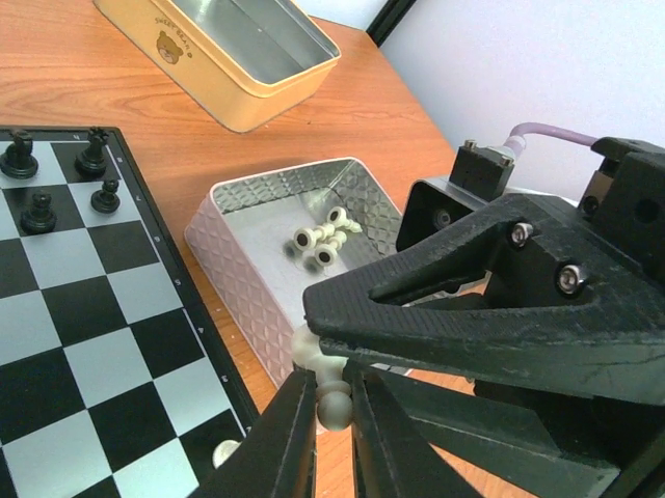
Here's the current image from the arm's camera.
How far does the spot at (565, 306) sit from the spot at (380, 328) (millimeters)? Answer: It's about 40 mm.
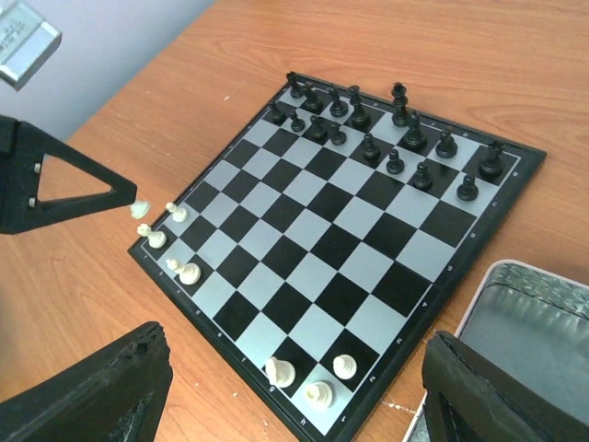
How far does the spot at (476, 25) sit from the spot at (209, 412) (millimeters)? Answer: It's about 473 mm.
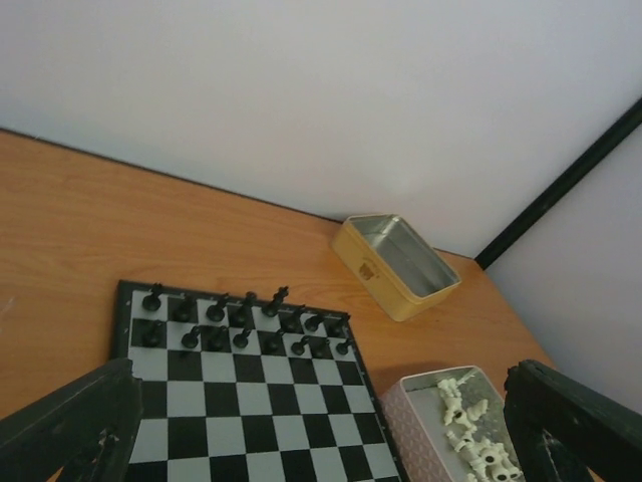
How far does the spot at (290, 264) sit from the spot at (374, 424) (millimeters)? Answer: It's about 246 mm.
